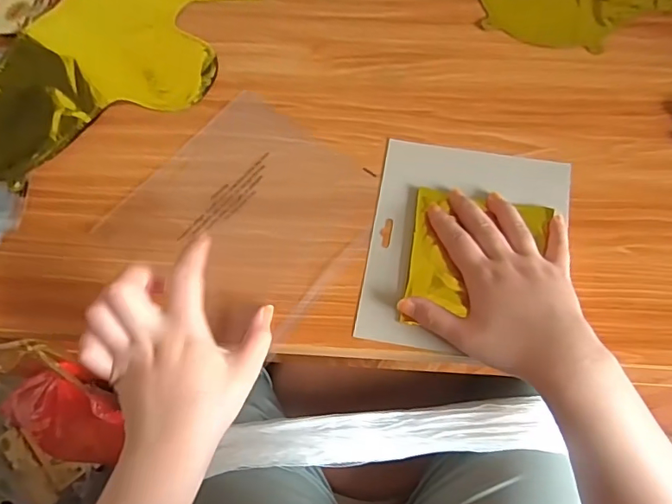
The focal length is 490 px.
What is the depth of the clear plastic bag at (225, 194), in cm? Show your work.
Edge pixels: (361, 165), (215, 333)
Actual size ~ 19.2 cm
Apparent size = sqrt((361 - 215)**2 + (333 - 165)**2) = 223 px
Depth = focal length * actual size / apparent size = 490 * 19.2 / 223 = 42.2 cm
